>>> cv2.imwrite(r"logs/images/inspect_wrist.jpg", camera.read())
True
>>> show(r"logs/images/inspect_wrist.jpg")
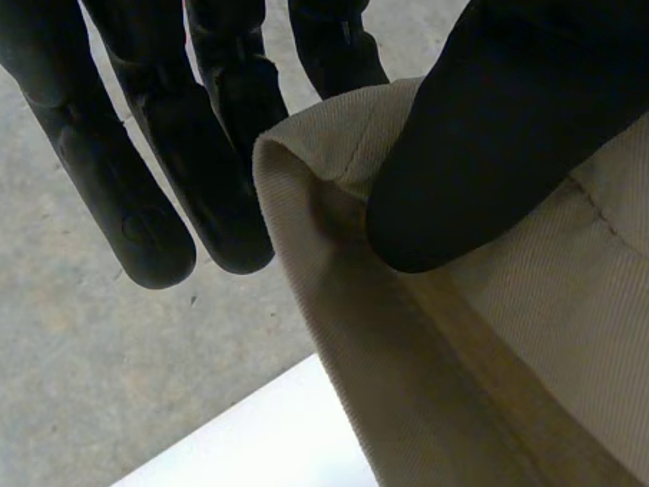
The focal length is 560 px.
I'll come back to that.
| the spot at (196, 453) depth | 429 mm |
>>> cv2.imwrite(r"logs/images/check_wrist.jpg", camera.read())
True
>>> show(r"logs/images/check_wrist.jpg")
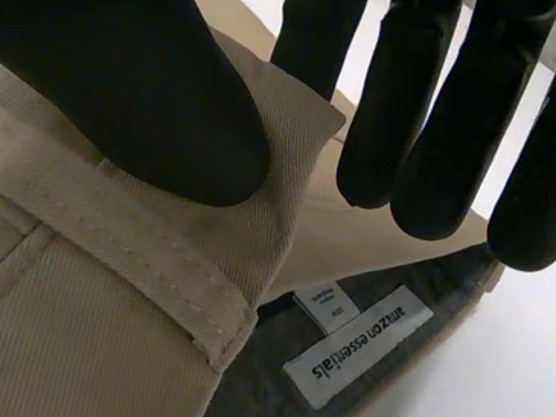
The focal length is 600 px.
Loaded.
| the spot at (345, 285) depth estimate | 218 mm |
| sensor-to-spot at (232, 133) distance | 87 mm |
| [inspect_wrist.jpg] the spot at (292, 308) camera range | 511 mm |
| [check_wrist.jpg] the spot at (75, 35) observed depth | 68 mm |
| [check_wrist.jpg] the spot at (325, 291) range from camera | 212 mm |
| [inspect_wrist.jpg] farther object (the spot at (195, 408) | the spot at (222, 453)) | The spot at (195, 408) |
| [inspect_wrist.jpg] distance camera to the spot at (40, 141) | 456 mm |
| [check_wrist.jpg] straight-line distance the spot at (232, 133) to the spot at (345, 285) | 140 mm |
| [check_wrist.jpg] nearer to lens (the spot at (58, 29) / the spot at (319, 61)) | The spot at (58, 29) |
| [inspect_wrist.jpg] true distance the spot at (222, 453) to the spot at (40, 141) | 290 mm |
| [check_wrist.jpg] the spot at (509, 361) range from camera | 229 mm |
